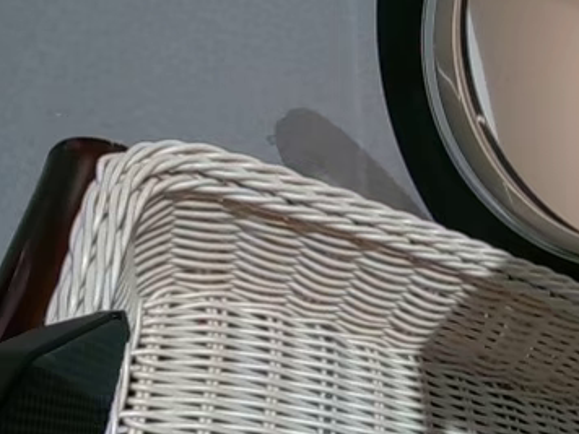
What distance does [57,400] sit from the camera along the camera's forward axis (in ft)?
0.28

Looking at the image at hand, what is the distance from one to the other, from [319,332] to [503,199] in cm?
16.9

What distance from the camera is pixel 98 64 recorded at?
2.370 ft

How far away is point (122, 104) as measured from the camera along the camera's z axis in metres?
0.70

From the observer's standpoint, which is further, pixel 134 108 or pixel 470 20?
pixel 134 108

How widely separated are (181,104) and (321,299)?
20.74 inches

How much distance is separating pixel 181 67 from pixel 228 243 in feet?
1.89

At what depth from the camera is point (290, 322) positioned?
25.0cm

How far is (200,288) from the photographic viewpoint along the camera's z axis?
0.23 meters

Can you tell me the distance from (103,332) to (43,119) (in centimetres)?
61.5

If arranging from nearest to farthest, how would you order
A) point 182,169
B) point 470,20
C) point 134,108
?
1. point 182,169
2. point 470,20
3. point 134,108

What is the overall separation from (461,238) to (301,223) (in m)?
0.06

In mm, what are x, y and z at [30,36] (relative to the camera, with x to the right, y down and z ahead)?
(-278, -193, 714)

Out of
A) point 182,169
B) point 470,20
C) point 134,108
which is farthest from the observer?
point 134,108

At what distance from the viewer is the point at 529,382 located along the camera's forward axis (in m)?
0.28

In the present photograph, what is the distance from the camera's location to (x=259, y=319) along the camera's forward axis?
246 millimetres

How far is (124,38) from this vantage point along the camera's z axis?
0.76 metres

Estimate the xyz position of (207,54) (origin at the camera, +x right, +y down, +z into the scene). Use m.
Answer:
(-0.098, -0.194, 0.790)

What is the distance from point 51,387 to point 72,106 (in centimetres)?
64.3

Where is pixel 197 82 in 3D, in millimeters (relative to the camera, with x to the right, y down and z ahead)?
(-106, -155, 758)

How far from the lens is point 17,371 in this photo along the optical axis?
0.08 metres

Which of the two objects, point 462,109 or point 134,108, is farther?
point 134,108
